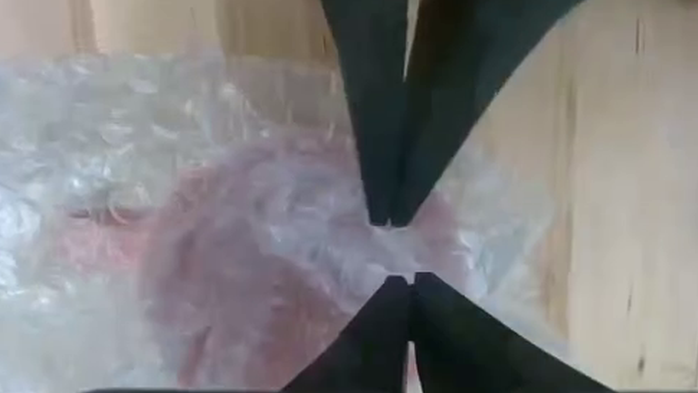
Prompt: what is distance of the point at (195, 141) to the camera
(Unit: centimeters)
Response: The camera is 20 centimeters from the point at (195, 141).

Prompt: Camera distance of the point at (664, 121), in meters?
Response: It's about 0.25 meters away.

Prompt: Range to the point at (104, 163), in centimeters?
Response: It's roughly 20 centimeters from the lens.

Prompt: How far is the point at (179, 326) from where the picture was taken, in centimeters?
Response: 20 centimeters or so.

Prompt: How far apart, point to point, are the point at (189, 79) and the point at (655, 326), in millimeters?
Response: That's roughly 294 millimeters.

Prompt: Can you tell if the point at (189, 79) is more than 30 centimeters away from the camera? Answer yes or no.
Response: No.

